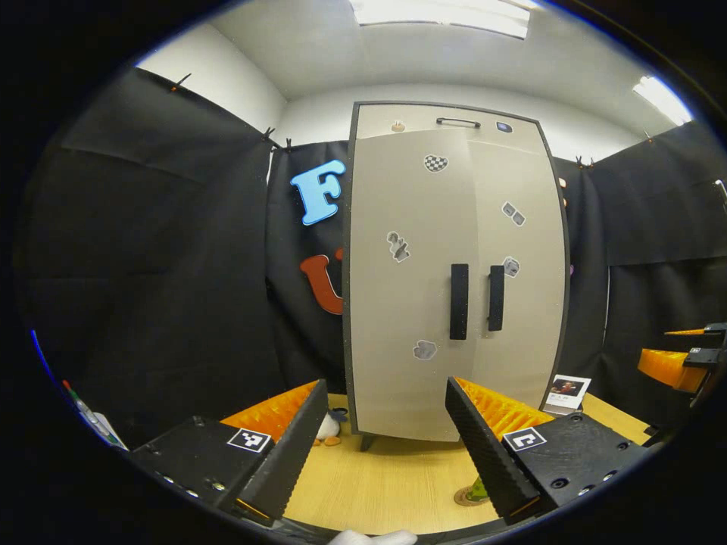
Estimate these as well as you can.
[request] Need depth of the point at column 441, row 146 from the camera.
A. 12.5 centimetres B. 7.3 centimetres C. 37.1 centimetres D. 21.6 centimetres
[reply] C
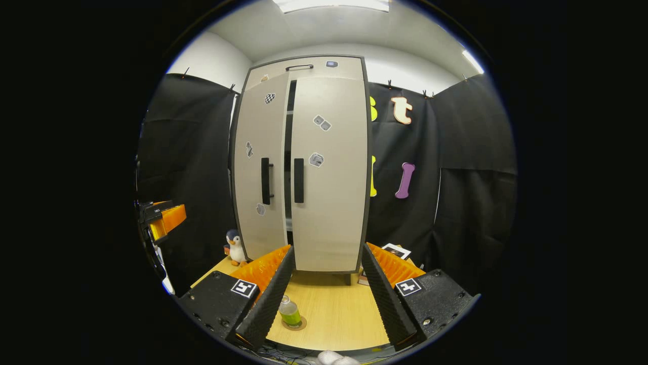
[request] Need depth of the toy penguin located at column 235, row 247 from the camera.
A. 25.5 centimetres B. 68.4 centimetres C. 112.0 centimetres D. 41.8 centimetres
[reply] B
